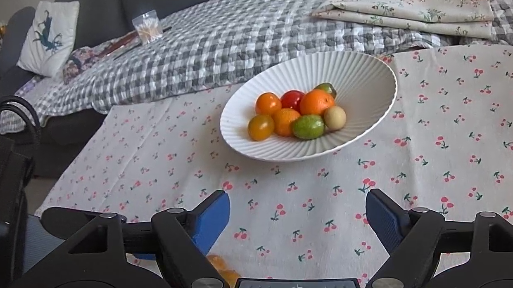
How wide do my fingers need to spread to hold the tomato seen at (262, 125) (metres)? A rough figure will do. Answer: 0.03 metres
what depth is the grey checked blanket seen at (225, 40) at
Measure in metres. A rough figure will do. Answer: 0.56 metres
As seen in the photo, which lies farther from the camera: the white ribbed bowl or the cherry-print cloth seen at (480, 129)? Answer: the white ribbed bowl
